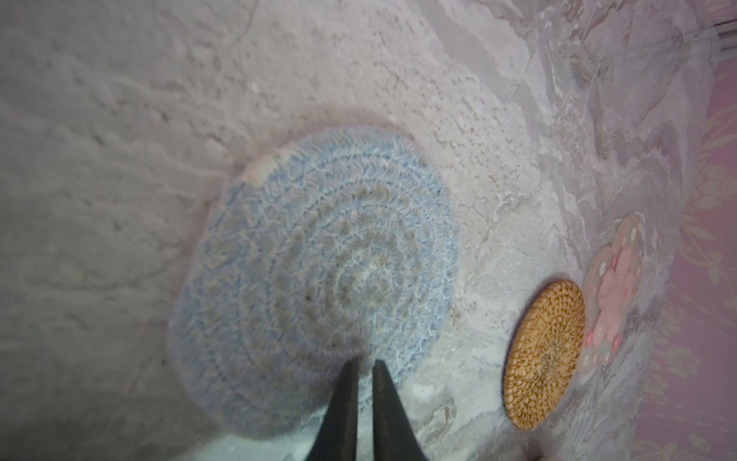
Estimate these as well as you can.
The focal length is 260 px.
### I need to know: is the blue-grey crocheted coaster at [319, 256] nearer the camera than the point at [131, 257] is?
Nope

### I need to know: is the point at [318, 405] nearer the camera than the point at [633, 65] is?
Yep

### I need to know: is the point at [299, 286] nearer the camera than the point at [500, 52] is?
Yep

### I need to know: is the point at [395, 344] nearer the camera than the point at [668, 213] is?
Yep

